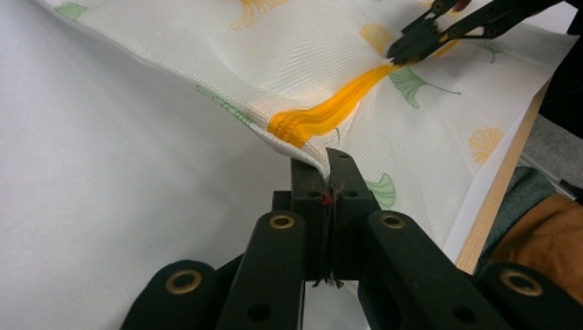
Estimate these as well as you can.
Between pixel (351,80) and pixel (462,61), the more distant from the lens is pixel (462,61).
Pixel (497,142) is at a depth of 21 cm.
The distance from the camera to pixel (150,186) is 14 cm.
The distance from the camera to pixel (541,223) exceeds that to pixel (37,105) by 12 cm.
In camera coordinates, pixel (129,117) has a depth of 16 cm.
